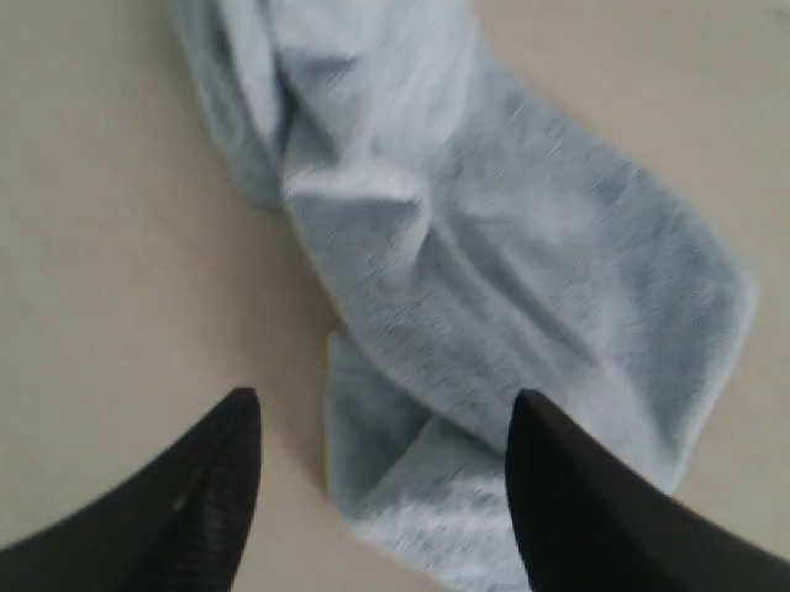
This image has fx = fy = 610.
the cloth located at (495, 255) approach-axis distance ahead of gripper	20.7 cm.
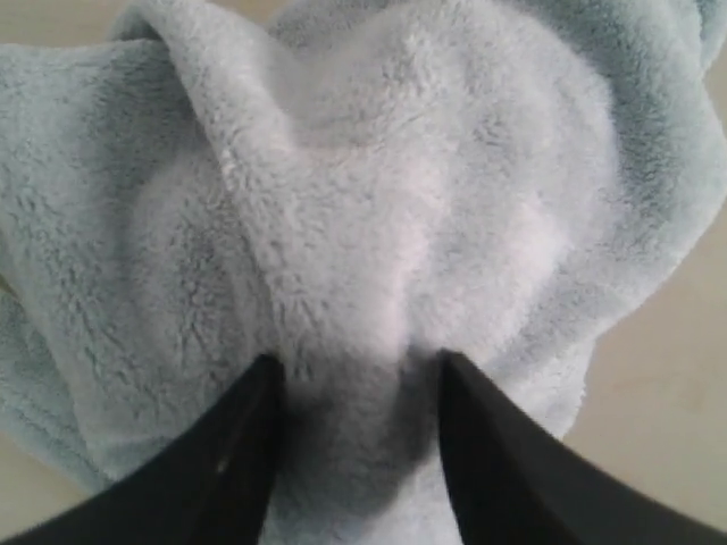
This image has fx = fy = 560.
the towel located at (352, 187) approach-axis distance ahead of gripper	0.9 cm.
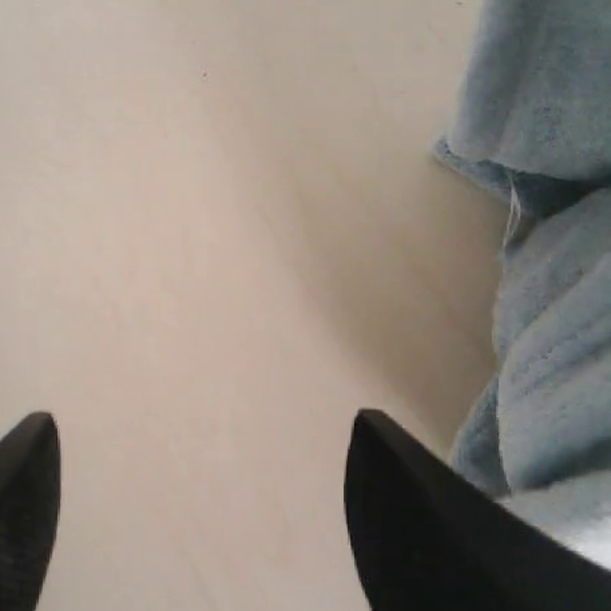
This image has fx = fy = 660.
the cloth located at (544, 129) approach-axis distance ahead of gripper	14.8 cm.
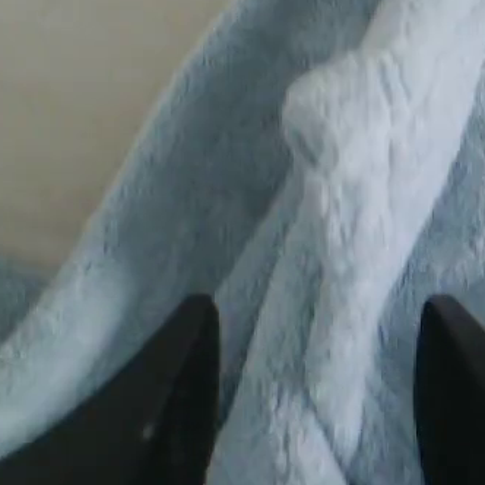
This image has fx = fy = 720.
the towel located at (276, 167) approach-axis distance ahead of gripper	9.9 cm.
